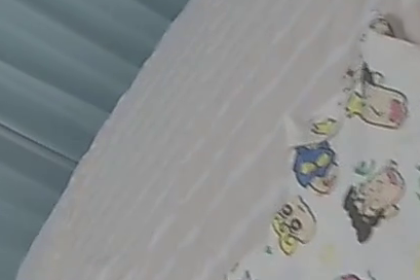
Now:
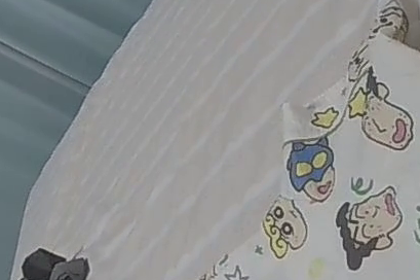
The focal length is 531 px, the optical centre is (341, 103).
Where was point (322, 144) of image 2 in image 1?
[324, 147]
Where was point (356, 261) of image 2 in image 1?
[366, 235]
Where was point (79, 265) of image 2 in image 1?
out of view
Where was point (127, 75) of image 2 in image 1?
[118, 141]
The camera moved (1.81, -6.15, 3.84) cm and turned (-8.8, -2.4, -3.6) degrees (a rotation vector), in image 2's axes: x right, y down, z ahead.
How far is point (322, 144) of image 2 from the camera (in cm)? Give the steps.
In image 1: (324, 147)
Lens distortion: small
With the camera's turn undone = (324, 147) rotated by (8.8, 2.4, 3.6) degrees = (346, 65)
Shift in y = 65 - 144 = -79 px
Pixels from centre = 65 - 103 = -38 px
Depth = (focal length * move down - pixels from centre * move ahead) / shift = (531 * (-6.15) - (-38) * 3.84) / (-79) = (-3265.65 - (-145.92)) / (-79) = -3119.73 / (-79) = 39.5 cm
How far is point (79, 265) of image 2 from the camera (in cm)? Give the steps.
In image 1: out of view, so can't triangulate
Estimated depth ≈ 75.0 cm
